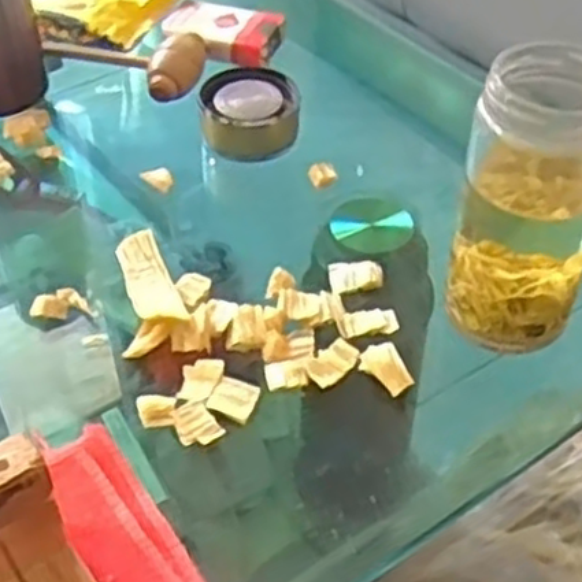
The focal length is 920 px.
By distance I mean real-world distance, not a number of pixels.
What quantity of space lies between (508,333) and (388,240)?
11.6 centimetres

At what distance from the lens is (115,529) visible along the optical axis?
1.367ft

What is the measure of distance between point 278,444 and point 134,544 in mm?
347

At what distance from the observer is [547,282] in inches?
18.69

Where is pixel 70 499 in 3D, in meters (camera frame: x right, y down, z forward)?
(-0.103, 0.097, 0.424)

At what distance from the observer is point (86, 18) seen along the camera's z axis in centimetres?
69.9

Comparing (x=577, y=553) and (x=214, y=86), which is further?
(x=577, y=553)

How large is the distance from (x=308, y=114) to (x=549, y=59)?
1.476 feet

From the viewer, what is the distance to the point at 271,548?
2.410 ft

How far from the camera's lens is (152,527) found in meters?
0.417

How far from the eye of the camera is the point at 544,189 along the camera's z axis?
1.636ft

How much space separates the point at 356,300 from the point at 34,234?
47.8cm

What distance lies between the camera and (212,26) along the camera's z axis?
71.5 centimetres

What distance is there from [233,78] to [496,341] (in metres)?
0.269

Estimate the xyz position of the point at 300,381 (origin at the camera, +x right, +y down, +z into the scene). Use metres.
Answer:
(0.005, 0.048, 0.483)

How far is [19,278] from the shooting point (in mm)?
929

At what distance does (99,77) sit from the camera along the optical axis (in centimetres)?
85.0

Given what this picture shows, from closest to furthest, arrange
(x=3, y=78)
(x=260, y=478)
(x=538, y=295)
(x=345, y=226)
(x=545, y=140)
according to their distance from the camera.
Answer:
(x=545, y=140) → (x=538, y=295) → (x=345, y=226) → (x=3, y=78) → (x=260, y=478)

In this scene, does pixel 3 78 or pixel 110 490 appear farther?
pixel 3 78

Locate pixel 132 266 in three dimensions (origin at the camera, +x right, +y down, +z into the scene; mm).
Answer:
(-95, -15, 545)

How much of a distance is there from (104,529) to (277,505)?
342 millimetres

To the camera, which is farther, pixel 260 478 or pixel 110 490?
pixel 260 478

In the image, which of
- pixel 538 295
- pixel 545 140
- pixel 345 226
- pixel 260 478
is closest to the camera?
pixel 545 140
